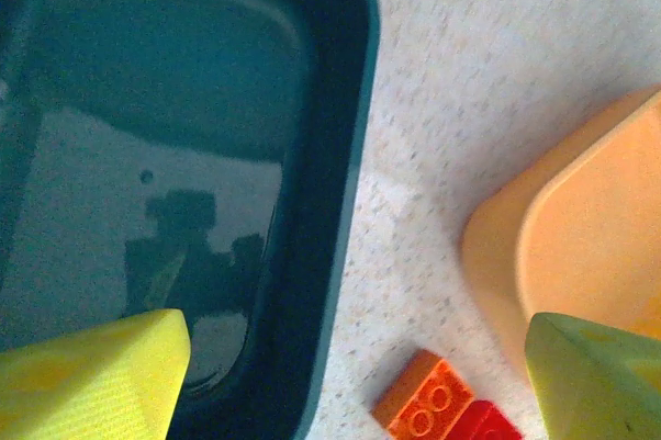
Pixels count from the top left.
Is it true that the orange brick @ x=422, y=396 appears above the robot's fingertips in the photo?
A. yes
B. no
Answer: B
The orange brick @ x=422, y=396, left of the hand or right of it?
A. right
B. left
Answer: A
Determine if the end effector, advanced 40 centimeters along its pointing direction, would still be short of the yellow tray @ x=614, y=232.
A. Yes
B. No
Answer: B
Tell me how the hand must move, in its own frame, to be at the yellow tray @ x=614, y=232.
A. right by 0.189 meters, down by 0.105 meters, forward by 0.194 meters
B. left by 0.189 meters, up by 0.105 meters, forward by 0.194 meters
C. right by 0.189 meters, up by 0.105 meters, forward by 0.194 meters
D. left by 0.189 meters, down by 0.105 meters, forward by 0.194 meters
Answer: A
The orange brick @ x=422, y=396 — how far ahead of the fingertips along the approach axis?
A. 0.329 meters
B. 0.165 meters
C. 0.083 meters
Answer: C
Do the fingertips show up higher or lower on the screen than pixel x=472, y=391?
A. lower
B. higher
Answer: B
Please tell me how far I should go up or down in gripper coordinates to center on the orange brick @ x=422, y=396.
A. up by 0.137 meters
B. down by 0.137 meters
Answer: B
